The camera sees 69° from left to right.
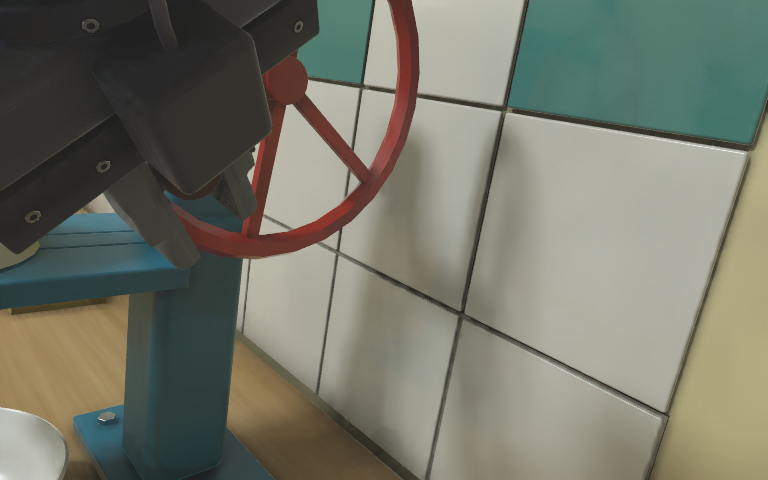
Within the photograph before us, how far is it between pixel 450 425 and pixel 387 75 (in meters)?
0.284

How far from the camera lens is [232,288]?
1.246ft

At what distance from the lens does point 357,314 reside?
50.8cm

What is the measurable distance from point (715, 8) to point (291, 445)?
1.418 ft

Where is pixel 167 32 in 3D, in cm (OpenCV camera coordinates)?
(-4.7, -4.5, 12.1)

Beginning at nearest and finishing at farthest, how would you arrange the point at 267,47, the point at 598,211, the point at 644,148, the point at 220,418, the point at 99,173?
the point at 99,173 < the point at 267,47 < the point at 644,148 < the point at 598,211 < the point at 220,418

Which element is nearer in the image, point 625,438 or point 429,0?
point 625,438

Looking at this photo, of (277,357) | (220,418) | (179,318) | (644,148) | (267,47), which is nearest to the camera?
(267,47)

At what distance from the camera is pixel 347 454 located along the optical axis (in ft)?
1.582

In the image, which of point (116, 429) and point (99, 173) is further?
point (116, 429)

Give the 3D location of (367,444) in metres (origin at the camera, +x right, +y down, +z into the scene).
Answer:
(-0.015, 0.188, 0.516)

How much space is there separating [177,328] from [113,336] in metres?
0.307

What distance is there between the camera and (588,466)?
0.352 meters

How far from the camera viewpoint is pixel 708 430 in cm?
30.4

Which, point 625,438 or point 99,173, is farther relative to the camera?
point 625,438

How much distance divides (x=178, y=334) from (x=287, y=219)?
23.6cm

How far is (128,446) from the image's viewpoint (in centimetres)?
40.4

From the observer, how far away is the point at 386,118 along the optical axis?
0.466 m

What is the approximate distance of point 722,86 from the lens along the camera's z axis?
0.286 metres

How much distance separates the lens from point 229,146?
0.483 feet

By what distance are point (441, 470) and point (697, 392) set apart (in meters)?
0.210

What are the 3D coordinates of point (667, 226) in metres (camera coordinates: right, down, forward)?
(0.156, -0.007, 0.309)

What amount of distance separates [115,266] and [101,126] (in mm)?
182
